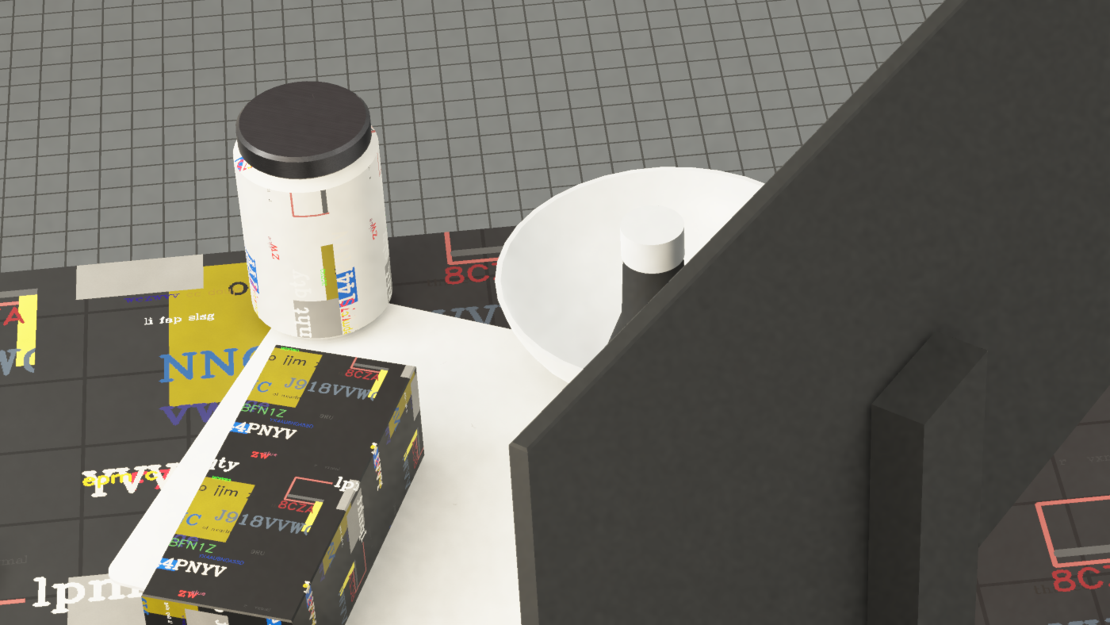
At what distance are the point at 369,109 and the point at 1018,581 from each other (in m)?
1.551

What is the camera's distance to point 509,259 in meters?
1.880

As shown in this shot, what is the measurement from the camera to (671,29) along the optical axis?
10.763 feet

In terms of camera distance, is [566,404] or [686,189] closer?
[566,404]

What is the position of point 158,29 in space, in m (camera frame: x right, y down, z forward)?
(-0.383, -0.273, 3.318)

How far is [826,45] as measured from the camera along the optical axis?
3.249m

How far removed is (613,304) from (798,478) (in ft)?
1.745

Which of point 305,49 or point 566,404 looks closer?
point 566,404

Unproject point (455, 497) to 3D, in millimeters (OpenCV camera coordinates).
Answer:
(-52, 97, 1806)

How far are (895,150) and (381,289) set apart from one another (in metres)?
0.593

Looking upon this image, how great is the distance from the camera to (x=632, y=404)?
4.060 ft

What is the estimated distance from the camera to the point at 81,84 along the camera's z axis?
3254 millimetres

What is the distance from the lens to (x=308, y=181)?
6.031 ft

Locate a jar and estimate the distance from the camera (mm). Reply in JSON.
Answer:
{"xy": [312, 210], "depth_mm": 1846}

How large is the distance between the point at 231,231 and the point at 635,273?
149.9 centimetres

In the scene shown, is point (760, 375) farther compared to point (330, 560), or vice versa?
point (330, 560)

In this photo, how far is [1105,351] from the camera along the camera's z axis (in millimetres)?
1669

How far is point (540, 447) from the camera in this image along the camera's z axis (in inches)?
46.73
